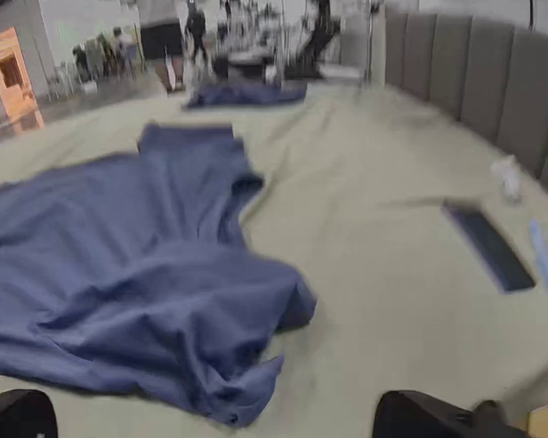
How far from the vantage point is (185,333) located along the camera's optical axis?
0.142 m

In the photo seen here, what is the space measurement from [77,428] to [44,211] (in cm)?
32.0

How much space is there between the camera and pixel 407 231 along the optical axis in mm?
330

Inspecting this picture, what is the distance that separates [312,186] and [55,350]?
35.7 cm

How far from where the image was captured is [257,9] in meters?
3.300

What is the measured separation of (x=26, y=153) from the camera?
60.7 cm

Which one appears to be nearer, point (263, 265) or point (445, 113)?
point (263, 265)

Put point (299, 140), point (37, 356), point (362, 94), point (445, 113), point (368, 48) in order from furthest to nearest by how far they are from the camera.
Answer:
point (368, 48), point (362, 94), point (445, 113), point (299, 140), point (37, 356)

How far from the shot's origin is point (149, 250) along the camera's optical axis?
26.5cm

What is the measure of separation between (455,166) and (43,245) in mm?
688

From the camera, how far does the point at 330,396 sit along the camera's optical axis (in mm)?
173

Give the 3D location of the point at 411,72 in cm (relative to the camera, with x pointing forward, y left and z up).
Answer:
(91.8, -52.2, 54.3)

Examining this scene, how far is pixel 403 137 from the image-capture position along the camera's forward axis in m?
0.596

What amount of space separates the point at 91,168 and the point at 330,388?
1.634 feet

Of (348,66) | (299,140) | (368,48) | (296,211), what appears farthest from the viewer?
(348,66)

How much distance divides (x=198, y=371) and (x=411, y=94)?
1.129 m

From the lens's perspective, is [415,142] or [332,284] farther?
[415,142]

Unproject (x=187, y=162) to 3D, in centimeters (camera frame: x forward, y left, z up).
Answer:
(42.8, 13.2, 9.0)

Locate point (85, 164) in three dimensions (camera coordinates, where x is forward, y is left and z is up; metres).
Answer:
(0.460, 0.350, 0.116)

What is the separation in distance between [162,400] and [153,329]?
0.057 meters

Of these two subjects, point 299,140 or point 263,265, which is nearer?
point 263,265

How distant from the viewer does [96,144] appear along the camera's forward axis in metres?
0.570

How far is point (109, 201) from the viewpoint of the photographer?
0.346m
